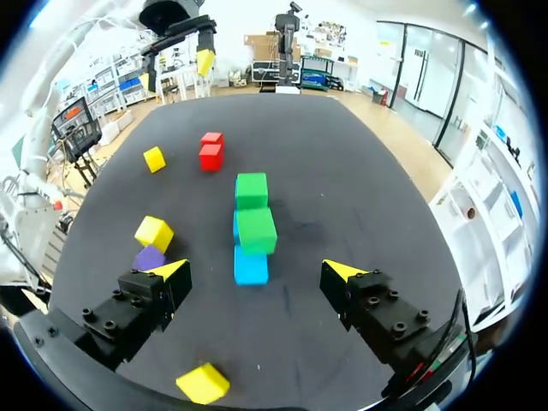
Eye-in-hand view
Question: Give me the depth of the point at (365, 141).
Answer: Approx. 14.1in

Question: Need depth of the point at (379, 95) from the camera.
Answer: Approx. 122.5in

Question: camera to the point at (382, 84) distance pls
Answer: Approx. 131.5in

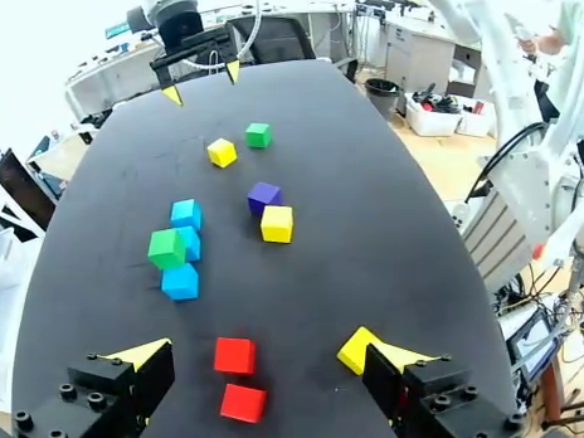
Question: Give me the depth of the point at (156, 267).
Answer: Approx. 11.6in

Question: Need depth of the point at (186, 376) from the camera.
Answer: Approx. 8.4in

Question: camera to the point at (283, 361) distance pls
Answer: Approx. 8.8in

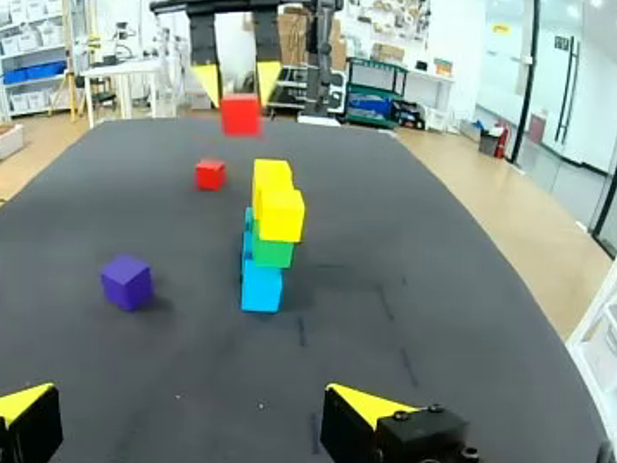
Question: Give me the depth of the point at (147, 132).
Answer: Approx. 26.0in

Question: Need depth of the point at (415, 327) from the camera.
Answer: Approx. 12.0in

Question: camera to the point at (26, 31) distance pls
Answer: Approx. 118.5in

